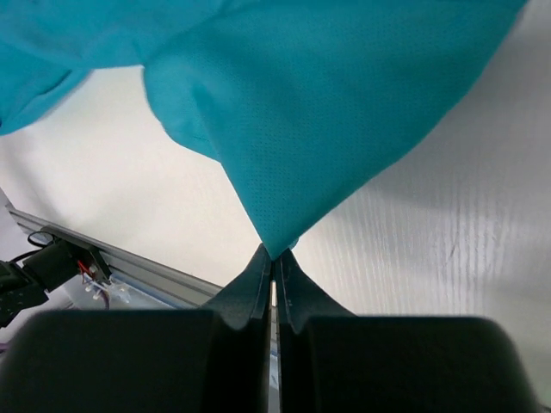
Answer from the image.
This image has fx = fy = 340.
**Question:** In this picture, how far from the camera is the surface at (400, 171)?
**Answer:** 14.7 cm

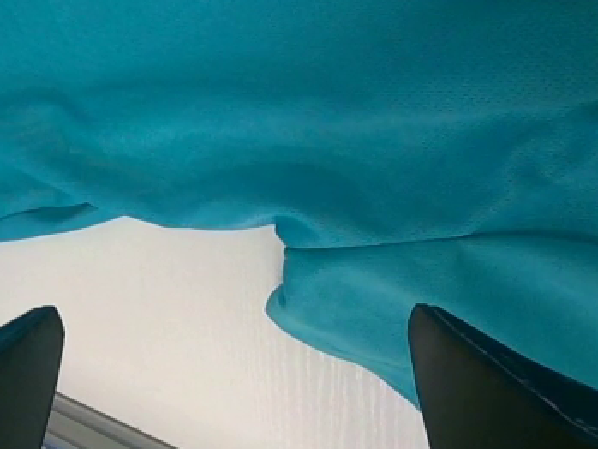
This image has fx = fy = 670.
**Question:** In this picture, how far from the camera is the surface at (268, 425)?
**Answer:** 33.6 cm

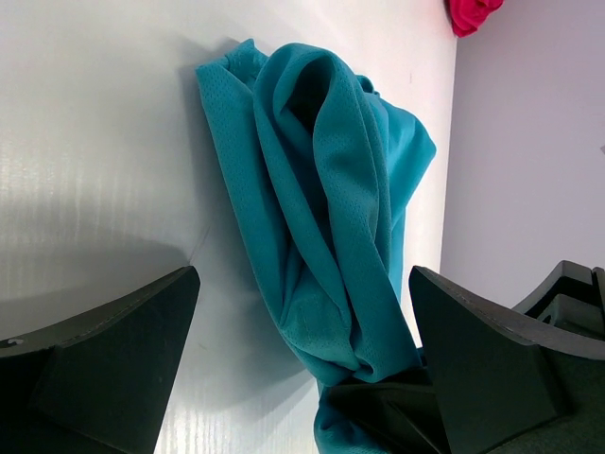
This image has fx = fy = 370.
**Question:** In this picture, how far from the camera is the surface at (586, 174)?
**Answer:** 62.9 cm

